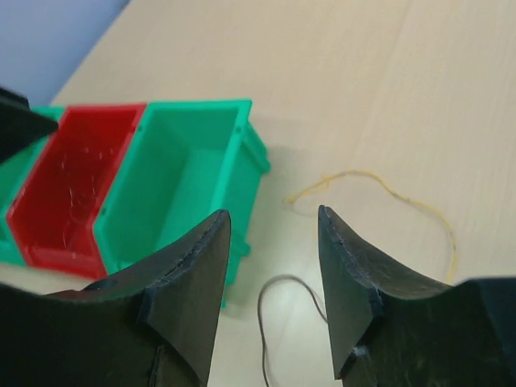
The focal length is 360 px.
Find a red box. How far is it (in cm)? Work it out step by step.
Position in the image: (53, 212)
Edges: (50, 269), (88, 106)
Size in pixels = √((88 - 50)² + (269 - 106)²) = 167 px
Real size ≈ 18.0 cm
Depth = focal length × real size / size in pixels = 360 × 18.0 / 167 = 38.8 cm
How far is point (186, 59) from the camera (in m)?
0.521
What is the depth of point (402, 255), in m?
0.302
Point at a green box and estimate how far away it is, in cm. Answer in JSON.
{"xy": [195, 160], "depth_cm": 41.6}
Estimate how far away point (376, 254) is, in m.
0.094
